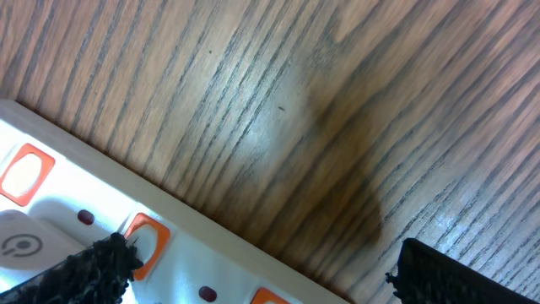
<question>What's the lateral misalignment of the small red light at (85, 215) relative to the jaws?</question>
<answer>left 7cm</answer>
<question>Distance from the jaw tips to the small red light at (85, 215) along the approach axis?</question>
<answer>1cm</answer>
